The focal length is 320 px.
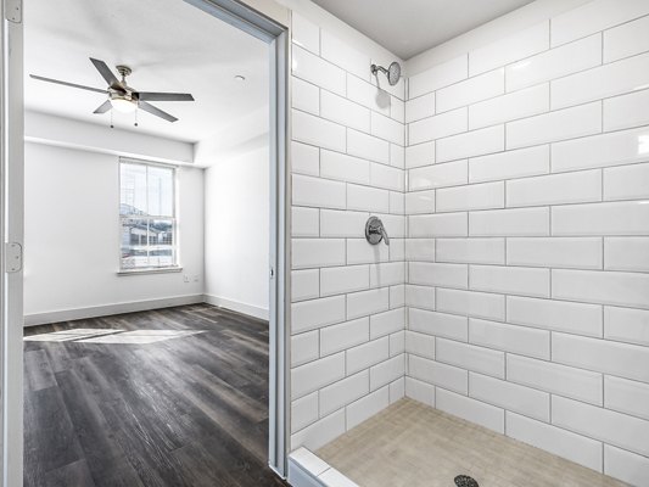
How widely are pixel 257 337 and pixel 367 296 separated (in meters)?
2.32

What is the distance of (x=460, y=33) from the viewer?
164 centimetres

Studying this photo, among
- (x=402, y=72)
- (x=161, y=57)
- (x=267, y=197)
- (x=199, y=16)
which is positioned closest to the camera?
(x=402, y=72)

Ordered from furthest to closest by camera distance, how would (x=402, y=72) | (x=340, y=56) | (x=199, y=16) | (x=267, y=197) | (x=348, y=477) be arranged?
(x=267, y=197) > (x=199, y=16) > (x=402, y=72) > (x=340, y=56) > (x=348, y=477)

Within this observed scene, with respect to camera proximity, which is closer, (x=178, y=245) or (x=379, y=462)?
(x=379, y=462)

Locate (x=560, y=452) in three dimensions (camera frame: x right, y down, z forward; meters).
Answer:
(1.01, 0.89, 1.34)

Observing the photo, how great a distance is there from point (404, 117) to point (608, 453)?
1.83 m

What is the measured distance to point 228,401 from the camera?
7.19 feet

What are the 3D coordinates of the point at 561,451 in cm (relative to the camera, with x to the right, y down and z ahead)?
(101, 88, 133)

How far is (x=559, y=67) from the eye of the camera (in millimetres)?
1347

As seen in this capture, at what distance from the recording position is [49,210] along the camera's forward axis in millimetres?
4305

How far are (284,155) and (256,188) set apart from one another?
10.5ft

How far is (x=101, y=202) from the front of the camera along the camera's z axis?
4.68 metres

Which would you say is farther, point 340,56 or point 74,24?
point 74,24

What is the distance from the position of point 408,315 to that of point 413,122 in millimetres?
1136

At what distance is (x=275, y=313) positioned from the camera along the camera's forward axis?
4.58 feet

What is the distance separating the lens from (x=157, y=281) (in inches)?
203

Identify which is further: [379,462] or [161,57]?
[161,57]

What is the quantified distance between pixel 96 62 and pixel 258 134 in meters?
1.97

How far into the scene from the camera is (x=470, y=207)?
161cm

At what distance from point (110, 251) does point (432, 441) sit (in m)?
4.96

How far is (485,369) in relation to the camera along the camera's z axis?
61.3 inches

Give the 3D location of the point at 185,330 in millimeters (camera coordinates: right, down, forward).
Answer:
(-1682, 1059, 3952)
